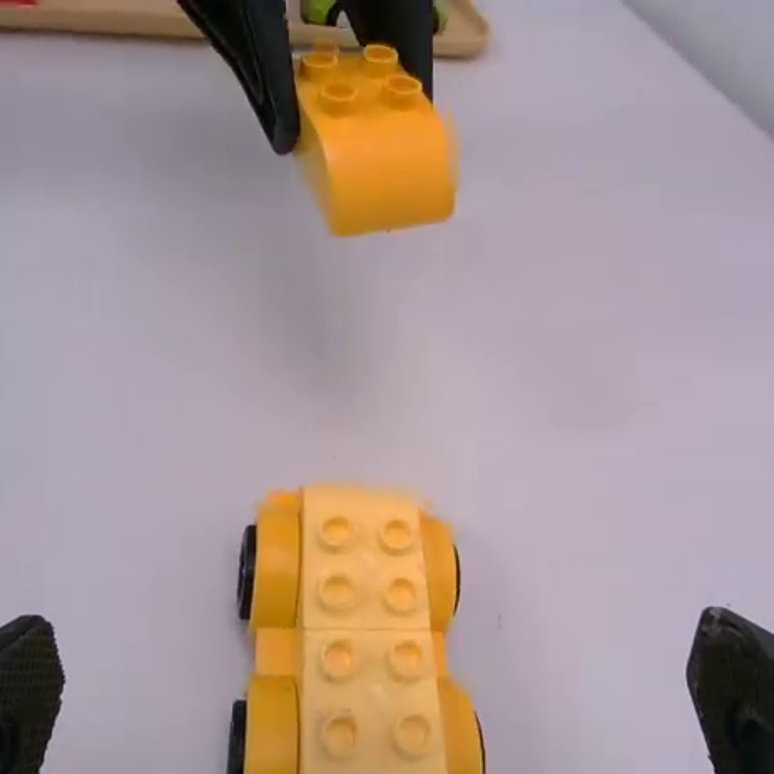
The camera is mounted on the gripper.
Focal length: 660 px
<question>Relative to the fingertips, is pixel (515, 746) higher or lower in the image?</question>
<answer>Lower</answer>
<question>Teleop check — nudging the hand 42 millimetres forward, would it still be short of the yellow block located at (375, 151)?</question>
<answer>Yes</answer>
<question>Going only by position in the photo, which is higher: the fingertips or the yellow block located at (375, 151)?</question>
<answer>The yellow block located at (375, 151)</answer>
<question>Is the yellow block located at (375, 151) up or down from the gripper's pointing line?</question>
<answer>Up</answer>
